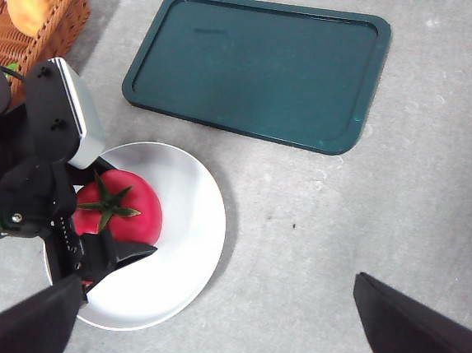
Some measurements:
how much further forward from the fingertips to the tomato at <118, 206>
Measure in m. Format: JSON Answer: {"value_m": 0.162}
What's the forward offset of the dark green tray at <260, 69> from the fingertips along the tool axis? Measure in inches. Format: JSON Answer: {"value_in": 13.0}
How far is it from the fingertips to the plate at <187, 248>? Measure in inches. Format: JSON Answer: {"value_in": 9.4}
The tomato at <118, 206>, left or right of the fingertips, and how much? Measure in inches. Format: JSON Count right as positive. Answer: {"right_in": -3.1}
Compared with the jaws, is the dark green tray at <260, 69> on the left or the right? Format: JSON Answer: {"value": "right"}
